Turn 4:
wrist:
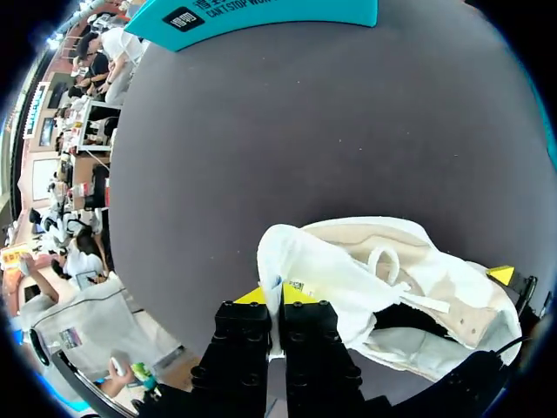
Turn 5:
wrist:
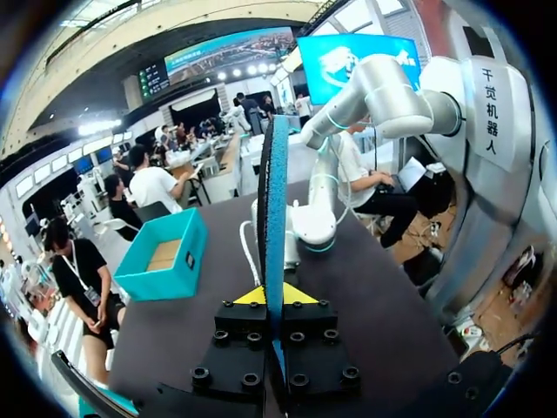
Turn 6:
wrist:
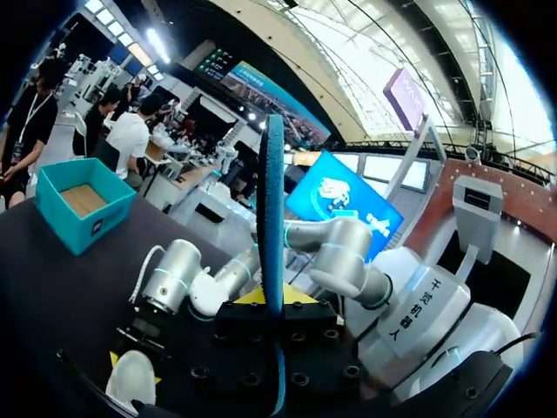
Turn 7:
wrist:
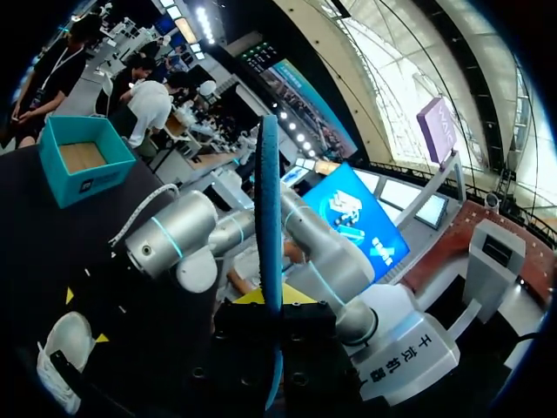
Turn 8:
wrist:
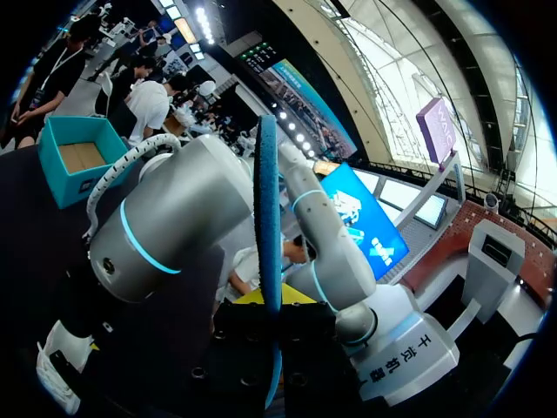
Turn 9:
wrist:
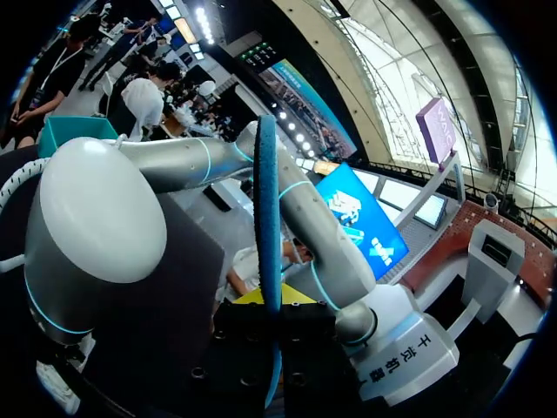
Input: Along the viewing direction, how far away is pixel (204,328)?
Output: 526 mm
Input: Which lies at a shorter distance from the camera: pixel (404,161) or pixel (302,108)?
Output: pixel (404,161)
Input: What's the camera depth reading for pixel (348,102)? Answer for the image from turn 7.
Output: 4642 mm
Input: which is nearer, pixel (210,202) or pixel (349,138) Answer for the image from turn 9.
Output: pixel (210,202)
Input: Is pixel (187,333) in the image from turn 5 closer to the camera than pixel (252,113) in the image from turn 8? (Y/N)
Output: Y
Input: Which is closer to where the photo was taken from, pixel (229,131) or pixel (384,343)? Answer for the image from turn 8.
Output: pixel (384,343)
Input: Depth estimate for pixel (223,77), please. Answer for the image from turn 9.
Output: 4991 mm
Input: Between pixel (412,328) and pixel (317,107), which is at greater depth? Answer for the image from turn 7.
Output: pixel (317,107)
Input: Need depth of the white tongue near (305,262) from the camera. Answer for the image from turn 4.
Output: 126 mm
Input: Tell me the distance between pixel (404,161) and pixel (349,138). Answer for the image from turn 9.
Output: 1923 mm
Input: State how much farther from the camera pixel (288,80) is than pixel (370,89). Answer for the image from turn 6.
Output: 1087 mm
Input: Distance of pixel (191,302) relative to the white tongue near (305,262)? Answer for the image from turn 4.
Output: 246 mm
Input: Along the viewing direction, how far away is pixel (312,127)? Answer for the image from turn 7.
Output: 5558 mm
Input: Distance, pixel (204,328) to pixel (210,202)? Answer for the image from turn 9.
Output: 3127 mm
